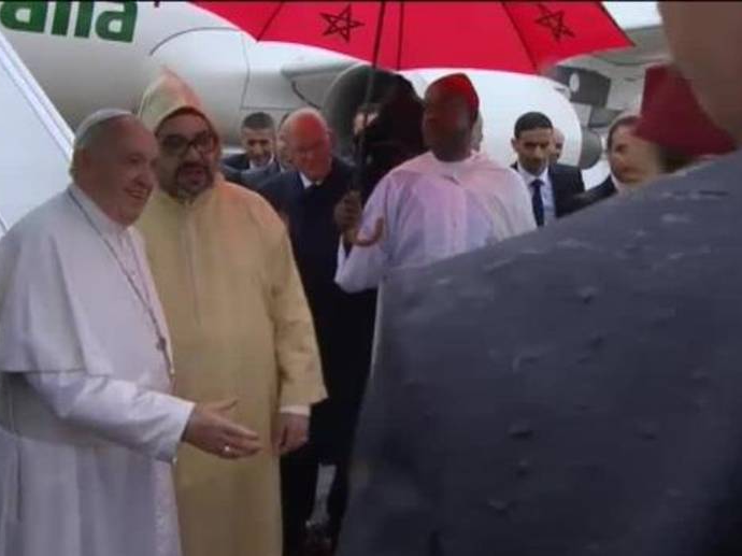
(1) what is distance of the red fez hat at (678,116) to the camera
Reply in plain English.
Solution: 3.12 meters or so.
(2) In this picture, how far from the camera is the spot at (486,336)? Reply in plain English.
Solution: Depth: 2.64 meters.
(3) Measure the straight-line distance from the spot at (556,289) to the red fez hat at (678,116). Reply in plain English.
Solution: I get 0.61 meters.
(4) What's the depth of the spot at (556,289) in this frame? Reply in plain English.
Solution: I'd estimate 2.66 meters.
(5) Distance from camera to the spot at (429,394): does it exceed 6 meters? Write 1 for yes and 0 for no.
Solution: 0
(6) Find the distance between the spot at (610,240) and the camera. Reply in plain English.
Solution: Around 2.69 meters.
